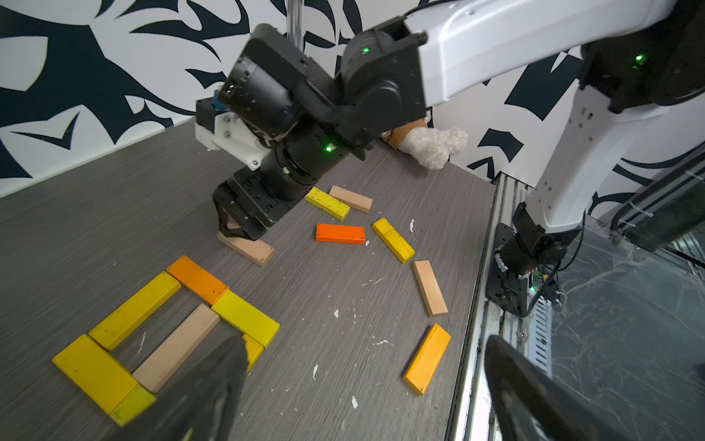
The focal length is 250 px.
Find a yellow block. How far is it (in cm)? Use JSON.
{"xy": [118, 325], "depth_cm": 29.3}
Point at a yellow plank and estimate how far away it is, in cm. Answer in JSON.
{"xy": [402, 250], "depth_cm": 45.8}
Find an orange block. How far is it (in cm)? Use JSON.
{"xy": [184, 270], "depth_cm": 35.1}
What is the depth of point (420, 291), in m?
0.424
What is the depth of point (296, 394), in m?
0.301
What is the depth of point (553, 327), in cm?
43.4
